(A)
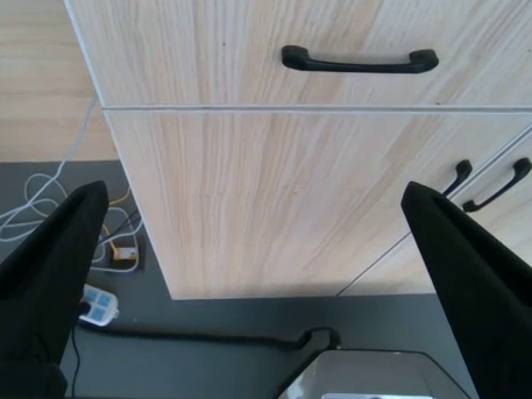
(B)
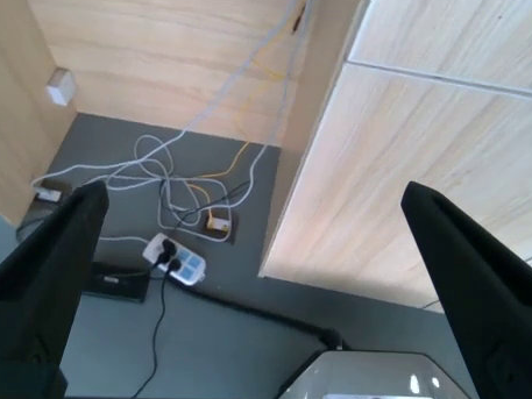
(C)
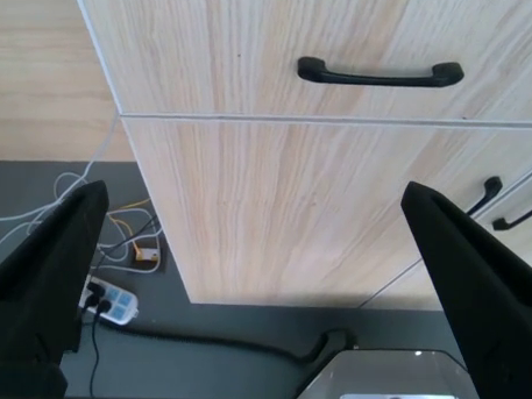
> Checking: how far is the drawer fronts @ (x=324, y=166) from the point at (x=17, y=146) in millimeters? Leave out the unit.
1029
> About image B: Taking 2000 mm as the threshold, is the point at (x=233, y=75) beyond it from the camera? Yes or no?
no
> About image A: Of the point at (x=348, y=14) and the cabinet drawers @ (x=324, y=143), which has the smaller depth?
point at (x=348, y=14)
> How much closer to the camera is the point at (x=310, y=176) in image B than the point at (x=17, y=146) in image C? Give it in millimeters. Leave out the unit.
486
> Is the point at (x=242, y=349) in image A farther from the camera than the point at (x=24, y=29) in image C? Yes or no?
yes
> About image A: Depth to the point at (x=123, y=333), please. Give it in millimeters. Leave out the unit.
953
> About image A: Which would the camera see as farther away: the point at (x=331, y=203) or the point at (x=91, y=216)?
point at (x=331, y=203)
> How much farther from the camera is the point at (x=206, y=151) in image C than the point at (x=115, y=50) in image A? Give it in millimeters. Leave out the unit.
113
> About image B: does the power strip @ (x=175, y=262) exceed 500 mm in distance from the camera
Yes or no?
yes
